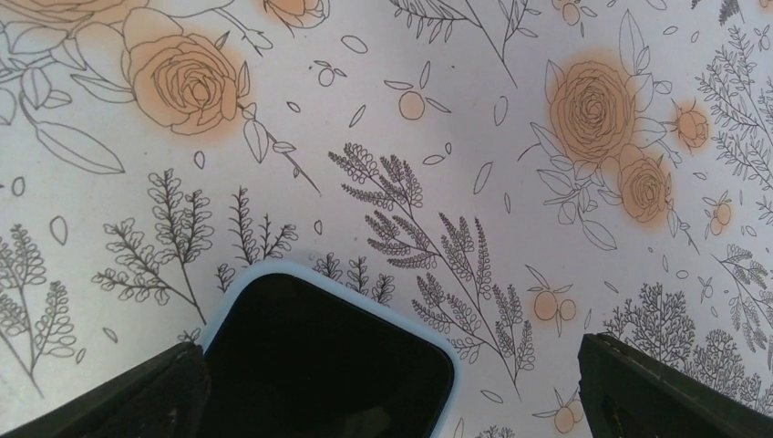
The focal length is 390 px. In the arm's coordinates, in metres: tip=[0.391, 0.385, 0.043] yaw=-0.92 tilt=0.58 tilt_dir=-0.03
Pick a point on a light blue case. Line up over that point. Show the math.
Light blue case: pixel (274, 266)
Going straight down, the gripper lands at: (364, 333)
Gap right in the image ≈ -0.026 m
Gap up in the image ≈ 0.021 m
Image right, in the arm's axes = (cos(yaw), sin(yaw)) = (cos(-0.92), sin(-0.92)) = (0.606, -0.796)
Image up, in the arm's axes = (-sin(yaw), cos(yaw)) = (0.796, 0.606)
Move = gap right × image right + gap up × image up = -0.026 × (0.606, -0.796) + 0.021 × (0.796, 0.606) = (0.001, 0.033) m
Goal = tip + move = (0.391, 0.385) + (0.001, 0.033) = (0.392, 0.418) m
Distance to move = √(0.001² + 0.033²) = 0.033 m
Lined up already (within 0.02 m)? 0.033 ≥ 0.02, so no
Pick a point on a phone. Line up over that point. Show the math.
Phone: pixel (331, 370)
Going straight down, the gripper lands at: (364, 333)
Gap right in the image ≈ -0.010 m
Gap up in the image ≈ -0.010 m
Image right, in the arm's axes = (cos(yaw), sin(yaw)) = (cos(-0.92), sin(-0.92)) = (0.606, -0.796)
Image up, in the arm's axes = (-sin(yaw), cos(yaw)) = (0.796, 0.606)
Move = gap right × image right + gap up × image up = -0.010 × (0.606, -0.796) + (-0.010) × (0.796, 0.606) = (-0.014, 0.002) m
Goal = tip + move = (0.391, 0.385) + (-0.014, 0.002) = (0.377, 0.387) m
Distance to move = √((-0.014)² + 0.002²) = 0.014 m
Lined up already (within 0.02 m)? 0.014 < 0.02, so yes
